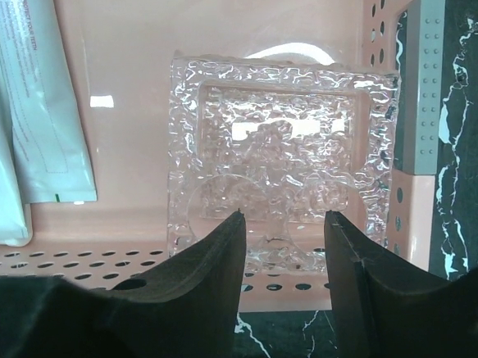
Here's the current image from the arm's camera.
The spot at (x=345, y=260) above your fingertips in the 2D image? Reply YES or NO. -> NO
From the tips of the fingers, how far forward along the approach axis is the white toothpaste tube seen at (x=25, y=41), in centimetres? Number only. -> 10.4
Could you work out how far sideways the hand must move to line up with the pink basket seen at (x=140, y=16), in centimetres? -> 8.5 left
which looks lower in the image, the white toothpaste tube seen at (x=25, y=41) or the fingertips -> the fingertips
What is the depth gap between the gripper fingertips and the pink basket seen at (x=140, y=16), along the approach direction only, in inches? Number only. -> 5.4
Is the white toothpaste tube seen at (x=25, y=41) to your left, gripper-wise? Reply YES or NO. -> YES
